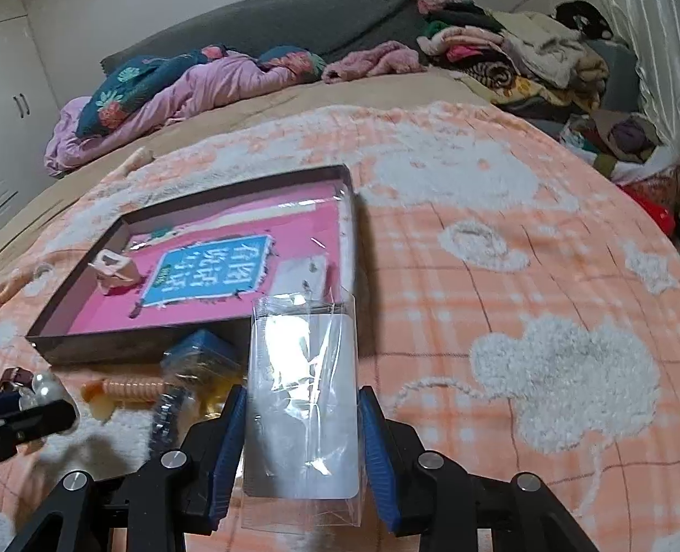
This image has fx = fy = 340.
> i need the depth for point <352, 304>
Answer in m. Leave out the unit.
0.14
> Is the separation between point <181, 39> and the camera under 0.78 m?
No.
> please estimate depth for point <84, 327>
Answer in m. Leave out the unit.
0.26
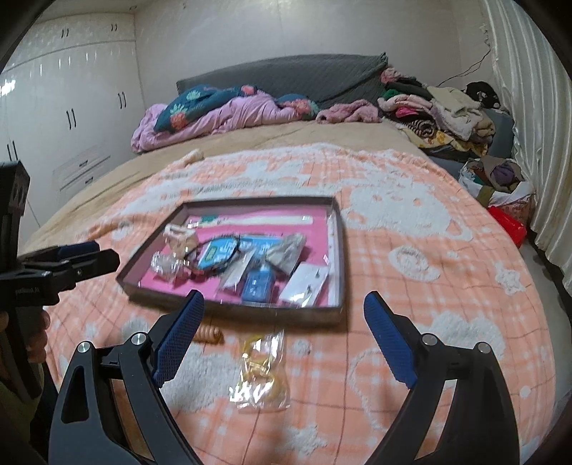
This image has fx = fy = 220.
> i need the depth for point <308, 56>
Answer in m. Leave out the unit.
1.56
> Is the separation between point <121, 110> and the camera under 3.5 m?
Yes.
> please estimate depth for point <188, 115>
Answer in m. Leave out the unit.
1.29
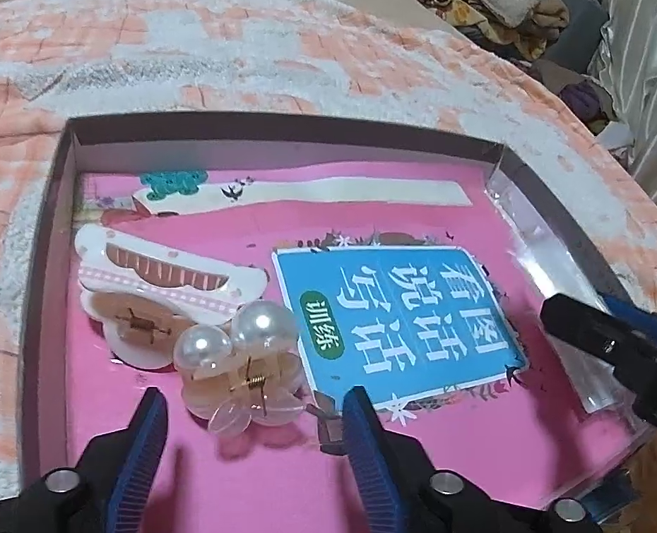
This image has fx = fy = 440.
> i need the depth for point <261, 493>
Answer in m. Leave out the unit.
0.13
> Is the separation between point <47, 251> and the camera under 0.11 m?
No.
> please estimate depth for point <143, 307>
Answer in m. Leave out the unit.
0.14
